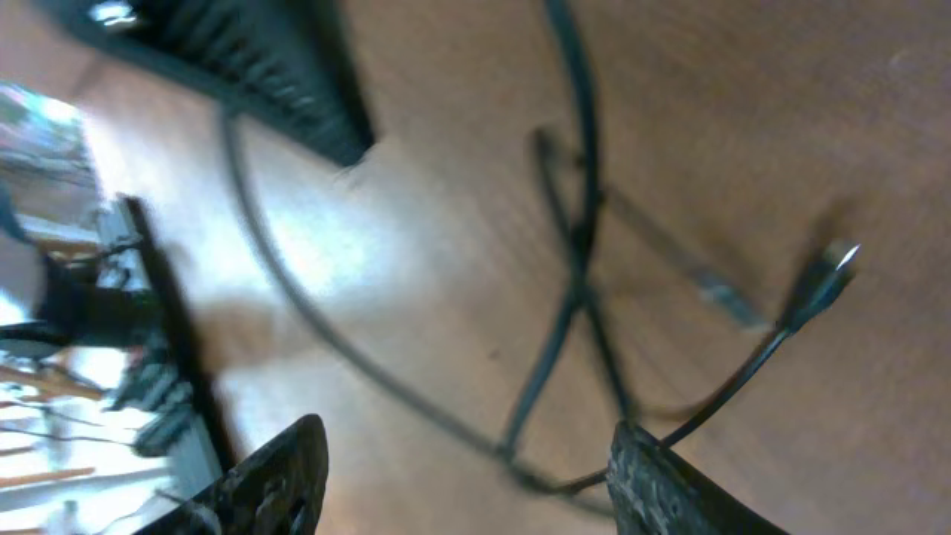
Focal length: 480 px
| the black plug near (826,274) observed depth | 0.248 meters. |
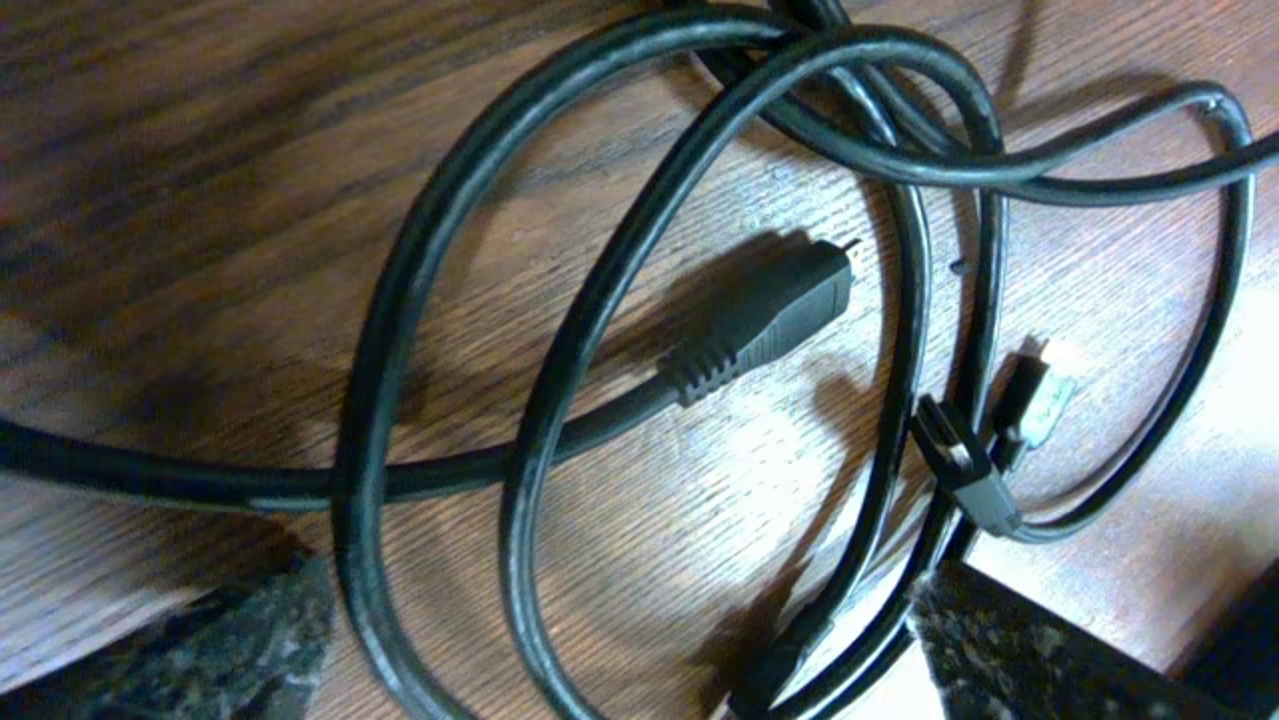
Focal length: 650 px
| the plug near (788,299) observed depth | 0.115 meters. |
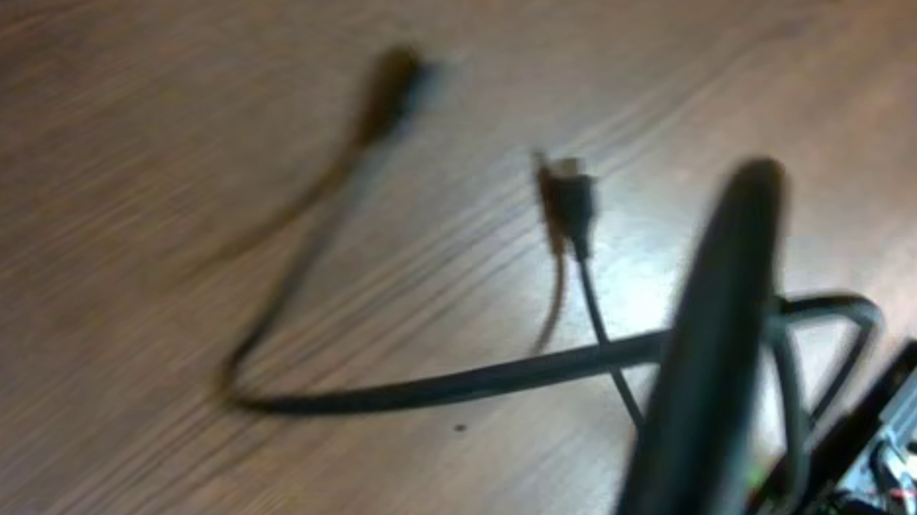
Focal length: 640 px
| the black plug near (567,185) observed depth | 0.323 meters. |
